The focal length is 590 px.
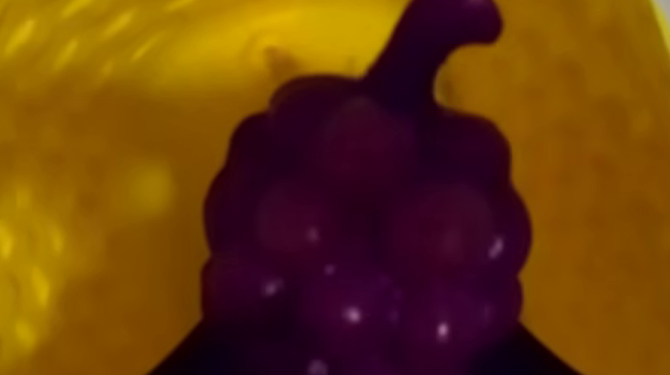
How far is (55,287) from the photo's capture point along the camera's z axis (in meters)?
0.18

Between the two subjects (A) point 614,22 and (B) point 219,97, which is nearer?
(A) point 614,22

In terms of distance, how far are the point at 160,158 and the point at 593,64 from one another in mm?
165

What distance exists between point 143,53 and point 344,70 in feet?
0.26

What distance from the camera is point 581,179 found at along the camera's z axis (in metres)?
0.16

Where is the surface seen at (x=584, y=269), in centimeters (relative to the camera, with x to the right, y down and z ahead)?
(7.5, 2.4, 16.4)

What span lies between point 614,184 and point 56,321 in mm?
172

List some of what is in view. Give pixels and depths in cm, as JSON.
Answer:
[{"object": "yellow basket", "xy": [26, 151], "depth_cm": 17.6}]

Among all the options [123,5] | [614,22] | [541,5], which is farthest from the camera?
[123,5]

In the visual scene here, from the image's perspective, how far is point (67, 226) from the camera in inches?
7.50

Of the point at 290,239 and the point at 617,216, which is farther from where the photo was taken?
the point at 617,216

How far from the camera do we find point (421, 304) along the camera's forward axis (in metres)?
0.10

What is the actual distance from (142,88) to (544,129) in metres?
0.15

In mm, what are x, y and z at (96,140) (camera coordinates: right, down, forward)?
(-91, -19, 212)

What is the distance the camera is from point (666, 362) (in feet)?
0.43

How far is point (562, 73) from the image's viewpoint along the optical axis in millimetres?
154

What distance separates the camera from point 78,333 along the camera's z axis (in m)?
0.18

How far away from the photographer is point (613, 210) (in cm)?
14.7
